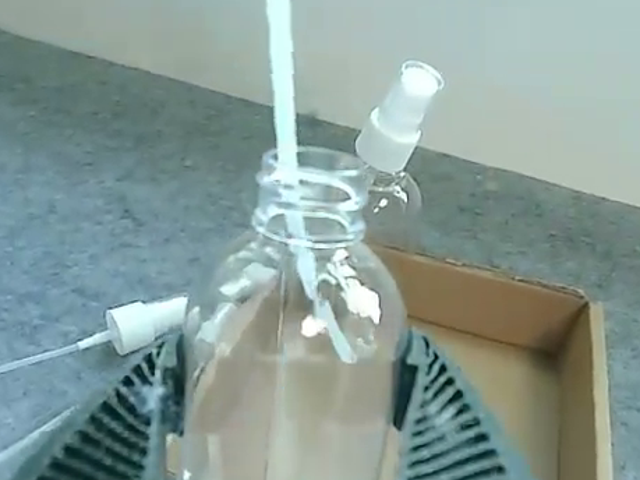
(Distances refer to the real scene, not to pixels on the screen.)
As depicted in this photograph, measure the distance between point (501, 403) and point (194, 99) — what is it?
36.7cm

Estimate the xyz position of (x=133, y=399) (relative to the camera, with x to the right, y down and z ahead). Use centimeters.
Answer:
(-2.9, 2.5, 9.8)

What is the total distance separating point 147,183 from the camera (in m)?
0.429

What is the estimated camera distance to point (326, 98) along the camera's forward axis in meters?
0.513

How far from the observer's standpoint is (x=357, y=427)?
11.4 cm

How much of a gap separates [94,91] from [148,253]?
23.9cm

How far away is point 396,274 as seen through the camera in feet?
1.070

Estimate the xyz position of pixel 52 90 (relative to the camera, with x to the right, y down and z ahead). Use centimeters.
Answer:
(-23.2, -13.0, 53.8)

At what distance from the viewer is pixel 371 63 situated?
0.480 metres

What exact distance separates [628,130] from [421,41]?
152 mm

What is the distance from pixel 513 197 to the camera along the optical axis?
0.445 m

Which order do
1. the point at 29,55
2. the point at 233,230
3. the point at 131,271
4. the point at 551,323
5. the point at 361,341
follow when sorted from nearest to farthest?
the point at 361,341, the point at 551,323, the point at 131,271, the point at 233,230, the point at 29,55

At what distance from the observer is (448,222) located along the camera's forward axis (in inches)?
16.39

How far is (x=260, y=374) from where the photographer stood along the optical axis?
0.107 m

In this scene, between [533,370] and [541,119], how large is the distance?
20.4cm

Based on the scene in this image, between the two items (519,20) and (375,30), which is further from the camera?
(375,30)

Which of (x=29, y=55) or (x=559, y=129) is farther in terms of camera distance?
(x=29, y=55)

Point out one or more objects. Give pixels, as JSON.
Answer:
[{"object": "clear bottle", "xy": [292, 357]}]
